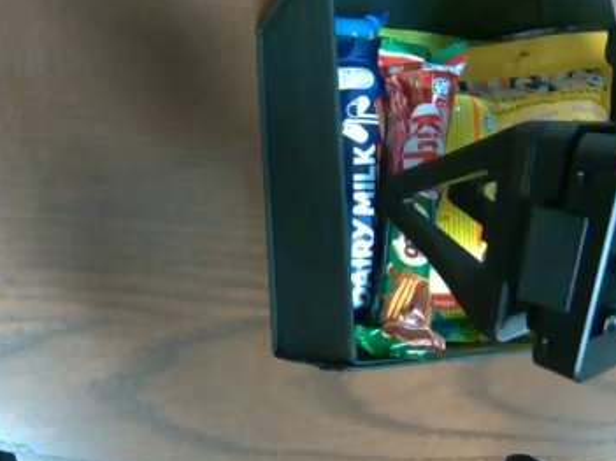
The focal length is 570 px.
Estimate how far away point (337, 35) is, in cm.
26.8
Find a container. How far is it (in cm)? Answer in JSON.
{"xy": [469, 0], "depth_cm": 28.8}
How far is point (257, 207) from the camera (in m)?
0.307
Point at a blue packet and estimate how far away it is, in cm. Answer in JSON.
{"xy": [357, 28], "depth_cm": 27.3}
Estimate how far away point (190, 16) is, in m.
0.302
